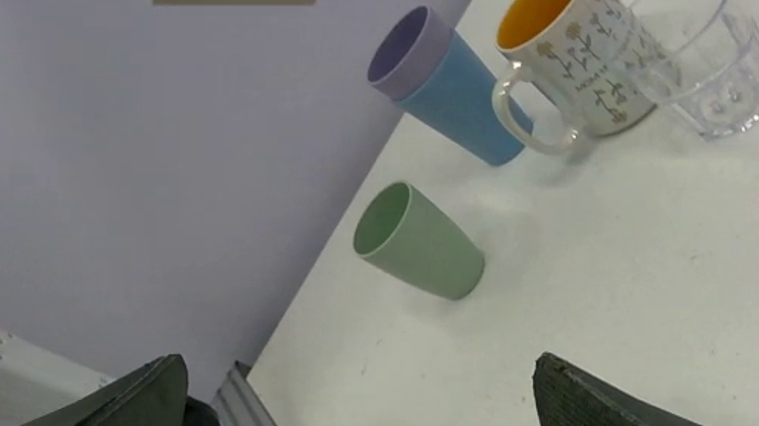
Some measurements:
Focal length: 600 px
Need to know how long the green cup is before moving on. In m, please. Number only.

0.118

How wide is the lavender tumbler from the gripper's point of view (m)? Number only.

0.074

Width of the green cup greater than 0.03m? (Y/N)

Y

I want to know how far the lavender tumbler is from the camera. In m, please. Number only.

0.518

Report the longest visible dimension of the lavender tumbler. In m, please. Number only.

0.168

